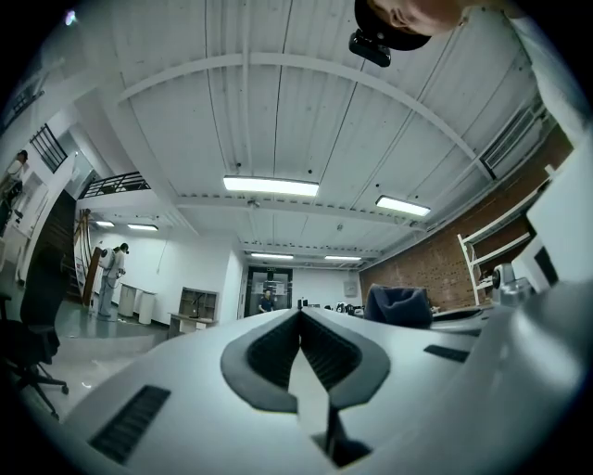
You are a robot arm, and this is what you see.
Using depth, how far is pixel (203, 205) from pixel (182, 298)?
(A) 2 feet
(B) 3 feet
(C) 14 feet
(D) 7 feet
D
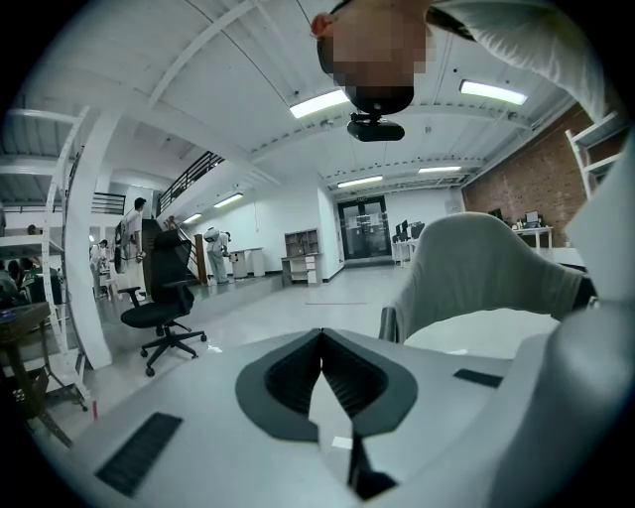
Using depth, how far is pixel (293, 154) from pixel (230, 277)?
(A) 13 feet
(B) 26 feet
A
